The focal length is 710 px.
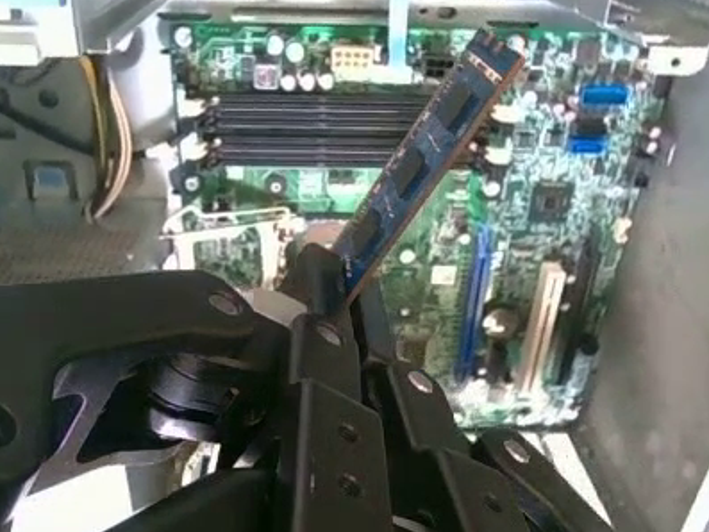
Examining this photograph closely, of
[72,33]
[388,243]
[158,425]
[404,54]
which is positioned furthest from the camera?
[404,54]

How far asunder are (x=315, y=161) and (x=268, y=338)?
254 millimetres

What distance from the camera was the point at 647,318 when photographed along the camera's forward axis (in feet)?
1.255

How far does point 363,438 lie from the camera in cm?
9.2

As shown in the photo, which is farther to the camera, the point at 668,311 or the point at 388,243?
the point at 668,311

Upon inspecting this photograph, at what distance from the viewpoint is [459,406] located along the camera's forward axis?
0.448 m

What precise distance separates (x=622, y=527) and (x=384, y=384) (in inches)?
12.98

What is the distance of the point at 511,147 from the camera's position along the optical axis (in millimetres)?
371

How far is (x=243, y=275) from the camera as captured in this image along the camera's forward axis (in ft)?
1.283

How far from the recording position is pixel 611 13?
0.797 ft

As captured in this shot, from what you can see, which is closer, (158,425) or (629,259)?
(158,425)

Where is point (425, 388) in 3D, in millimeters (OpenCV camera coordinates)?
(12, 21, 123)

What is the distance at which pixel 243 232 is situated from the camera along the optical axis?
14.98 inches

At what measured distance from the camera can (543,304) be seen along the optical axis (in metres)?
0.402

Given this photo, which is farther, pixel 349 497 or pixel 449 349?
pixel 449 349

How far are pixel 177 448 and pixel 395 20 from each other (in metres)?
0.261

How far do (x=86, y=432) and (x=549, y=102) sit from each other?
1.042 feet

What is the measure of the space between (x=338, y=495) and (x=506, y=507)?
2.6cm

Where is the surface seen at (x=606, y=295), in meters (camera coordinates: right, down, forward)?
(0.145, 0.018, 0.418)

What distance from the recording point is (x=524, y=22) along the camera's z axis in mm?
351

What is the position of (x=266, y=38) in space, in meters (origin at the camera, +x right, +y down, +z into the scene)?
(-0.041, -0.106, 0.334)

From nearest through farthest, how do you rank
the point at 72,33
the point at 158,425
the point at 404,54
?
the point at 158,425, the point at 72,33, the point at 404,54

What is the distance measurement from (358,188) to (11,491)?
31.9cm
